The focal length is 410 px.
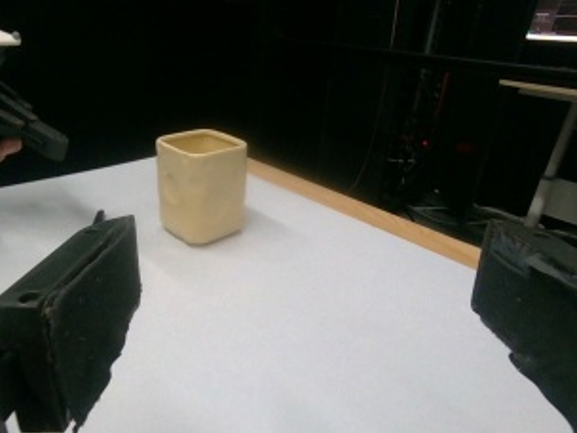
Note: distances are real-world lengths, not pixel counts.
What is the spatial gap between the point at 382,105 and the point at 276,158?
491 millimetres

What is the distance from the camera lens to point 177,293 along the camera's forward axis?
0.379 m

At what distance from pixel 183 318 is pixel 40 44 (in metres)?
1.080

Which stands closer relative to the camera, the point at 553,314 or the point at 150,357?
the point at 553,314

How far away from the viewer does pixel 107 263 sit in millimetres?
77

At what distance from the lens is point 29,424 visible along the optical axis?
0.066 meters

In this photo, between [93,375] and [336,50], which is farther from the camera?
[336,50]

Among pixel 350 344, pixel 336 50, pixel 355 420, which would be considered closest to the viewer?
pixel 355 420

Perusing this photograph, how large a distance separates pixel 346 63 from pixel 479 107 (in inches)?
31.55

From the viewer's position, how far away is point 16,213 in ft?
1.605

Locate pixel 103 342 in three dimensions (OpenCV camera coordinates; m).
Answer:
(-0.035, 0.024, 0.076)

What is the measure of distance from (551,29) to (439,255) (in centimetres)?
131.6

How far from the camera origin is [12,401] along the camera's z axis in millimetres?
61

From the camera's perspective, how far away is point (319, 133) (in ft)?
5.641

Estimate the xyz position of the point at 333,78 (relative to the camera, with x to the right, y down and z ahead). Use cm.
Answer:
(17.6, -54.8, 165.8)

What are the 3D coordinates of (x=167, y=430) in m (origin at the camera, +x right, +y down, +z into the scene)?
(-0.076, 0.135, 0.254)

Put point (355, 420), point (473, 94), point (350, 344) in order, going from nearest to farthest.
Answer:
point (355, 420)
point (350, 344)
point (473, 94)

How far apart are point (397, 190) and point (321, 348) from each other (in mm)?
1786

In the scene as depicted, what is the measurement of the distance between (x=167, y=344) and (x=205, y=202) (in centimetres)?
16.0

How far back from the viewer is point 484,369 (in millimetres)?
327

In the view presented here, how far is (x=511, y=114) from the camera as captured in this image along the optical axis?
1.905 meters

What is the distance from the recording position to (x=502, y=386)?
31.3cm

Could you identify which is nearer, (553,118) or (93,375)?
(93,375)
